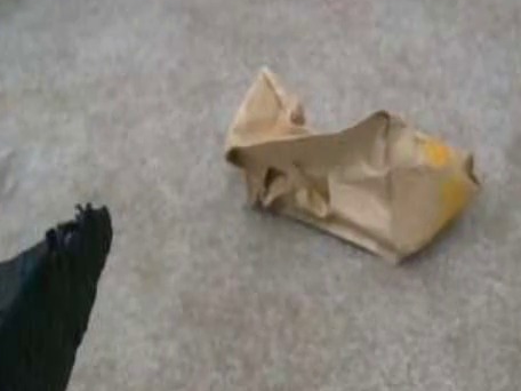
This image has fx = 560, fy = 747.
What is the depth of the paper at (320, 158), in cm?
42.3
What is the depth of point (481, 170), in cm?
45.0
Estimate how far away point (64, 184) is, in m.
0.509
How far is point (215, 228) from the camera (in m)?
0.456
